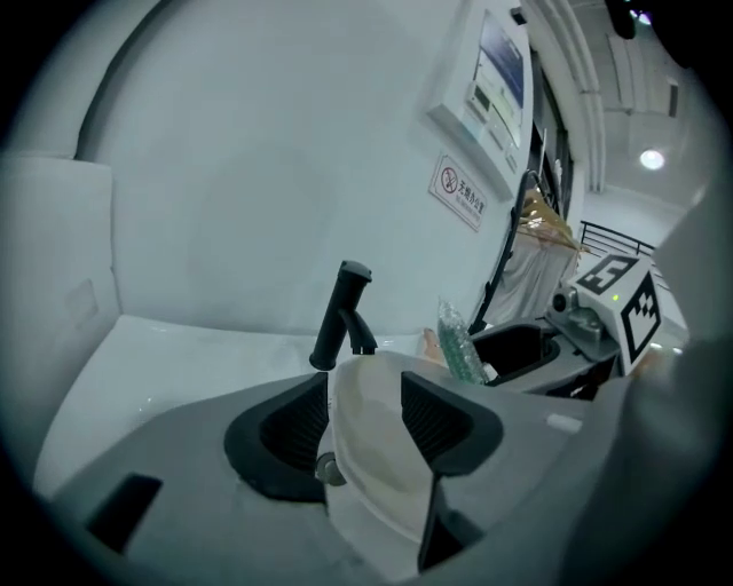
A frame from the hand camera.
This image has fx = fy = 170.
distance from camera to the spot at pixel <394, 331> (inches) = 17.6
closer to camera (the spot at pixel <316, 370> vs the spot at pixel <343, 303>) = spot at pixel <343, 303>
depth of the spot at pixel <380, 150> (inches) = 10.7
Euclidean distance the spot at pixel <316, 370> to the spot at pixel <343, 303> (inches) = 5.1
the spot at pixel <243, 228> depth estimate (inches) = 8.8
